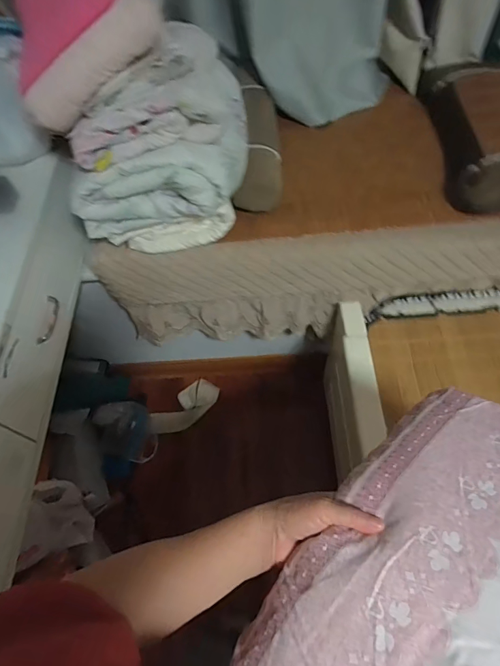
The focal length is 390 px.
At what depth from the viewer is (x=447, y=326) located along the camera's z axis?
0.99m

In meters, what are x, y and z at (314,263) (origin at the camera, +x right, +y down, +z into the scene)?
(0.145, -0.155, 0.887)

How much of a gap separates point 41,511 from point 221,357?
0.68 meters

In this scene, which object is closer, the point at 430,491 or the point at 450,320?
the point at 430,491

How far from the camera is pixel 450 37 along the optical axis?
0.94 meters

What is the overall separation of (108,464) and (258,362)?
0.58m

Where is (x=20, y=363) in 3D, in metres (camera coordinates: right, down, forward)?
(-0.398, 0.052, 0.684)

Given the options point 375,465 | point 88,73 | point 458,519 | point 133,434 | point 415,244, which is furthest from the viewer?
point 133,434

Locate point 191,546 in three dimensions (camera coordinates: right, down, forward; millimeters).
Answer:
(-56, 205, 379)

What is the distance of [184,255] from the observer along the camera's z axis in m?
0.85

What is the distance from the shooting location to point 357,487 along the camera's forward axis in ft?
1.36

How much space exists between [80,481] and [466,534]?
110.6cm

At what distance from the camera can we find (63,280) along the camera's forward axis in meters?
0.81

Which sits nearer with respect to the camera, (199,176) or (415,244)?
(199,176)

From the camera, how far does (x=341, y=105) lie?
3.269ft

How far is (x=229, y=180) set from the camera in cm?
72.9

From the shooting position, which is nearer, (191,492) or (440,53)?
(440,53)

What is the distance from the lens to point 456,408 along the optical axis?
48.9cm

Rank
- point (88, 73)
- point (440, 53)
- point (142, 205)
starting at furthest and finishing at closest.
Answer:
point (440, 53) > point (142, 205) > point (88, 73)

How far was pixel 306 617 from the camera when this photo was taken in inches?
13.31

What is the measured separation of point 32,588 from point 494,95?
3.541 ft

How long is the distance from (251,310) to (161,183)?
43.4cm
